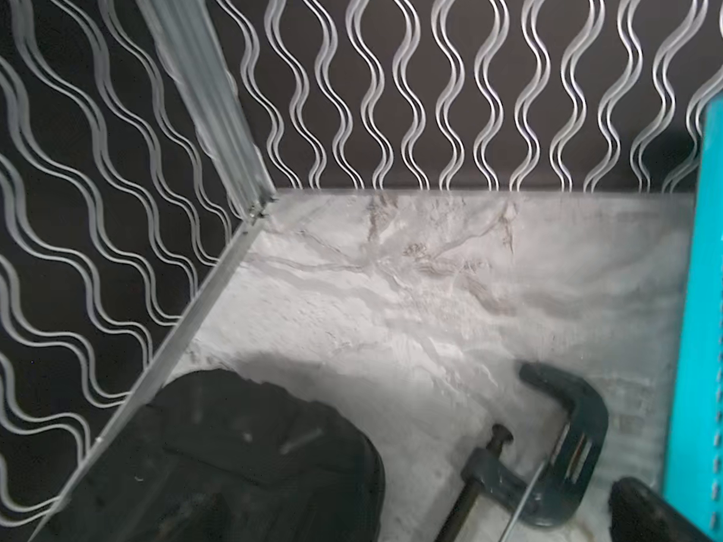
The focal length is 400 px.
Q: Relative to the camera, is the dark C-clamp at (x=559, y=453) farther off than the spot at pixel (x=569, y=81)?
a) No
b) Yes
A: a)
